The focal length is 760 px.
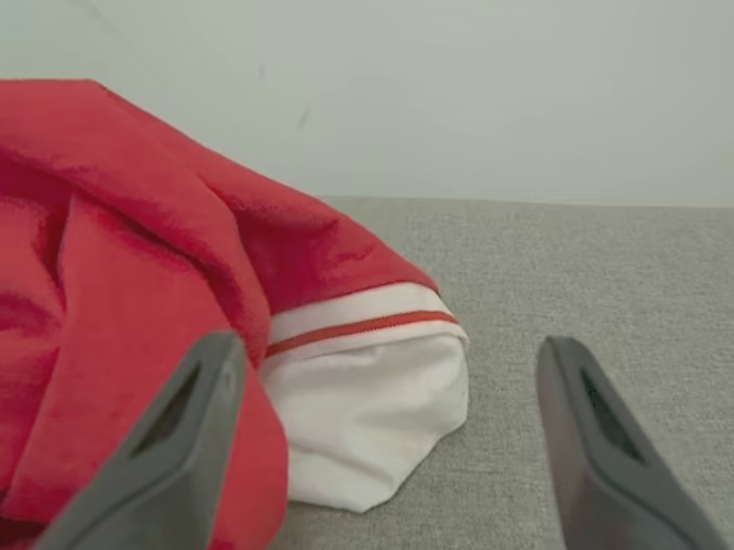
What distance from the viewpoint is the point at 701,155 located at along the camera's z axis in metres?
0.593

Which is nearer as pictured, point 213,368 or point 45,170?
point 213,368

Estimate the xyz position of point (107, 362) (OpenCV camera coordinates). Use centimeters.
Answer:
(-5.6, 1.9, 16.6)

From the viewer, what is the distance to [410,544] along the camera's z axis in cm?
21.4

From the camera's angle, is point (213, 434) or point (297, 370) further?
point (297, 370)

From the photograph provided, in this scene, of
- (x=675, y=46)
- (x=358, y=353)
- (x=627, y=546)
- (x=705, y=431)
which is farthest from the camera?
(x=675, y=46)

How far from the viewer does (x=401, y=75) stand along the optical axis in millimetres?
579

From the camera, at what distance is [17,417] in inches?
6.46

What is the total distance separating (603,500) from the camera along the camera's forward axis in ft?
0.263

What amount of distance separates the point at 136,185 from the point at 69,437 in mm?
65

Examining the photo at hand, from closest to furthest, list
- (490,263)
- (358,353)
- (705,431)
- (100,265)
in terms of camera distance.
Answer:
(100,265), (358,353), (705,431), (490,263)

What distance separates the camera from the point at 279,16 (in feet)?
1.852

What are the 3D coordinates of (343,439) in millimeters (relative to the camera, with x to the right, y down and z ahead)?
(-7, 49, 225)

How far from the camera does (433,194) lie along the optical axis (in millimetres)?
625

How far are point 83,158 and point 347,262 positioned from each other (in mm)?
77

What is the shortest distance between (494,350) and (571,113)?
35.1 cm

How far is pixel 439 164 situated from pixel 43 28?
325 mm

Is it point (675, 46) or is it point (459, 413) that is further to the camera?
point (675, 46)

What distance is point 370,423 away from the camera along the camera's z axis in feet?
0.751

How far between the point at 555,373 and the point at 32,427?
115 millimetres

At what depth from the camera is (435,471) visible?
0.775 ft

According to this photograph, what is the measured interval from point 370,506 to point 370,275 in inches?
2.64

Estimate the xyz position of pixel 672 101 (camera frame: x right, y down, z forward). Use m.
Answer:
(0.236, -0.135, 0.573)
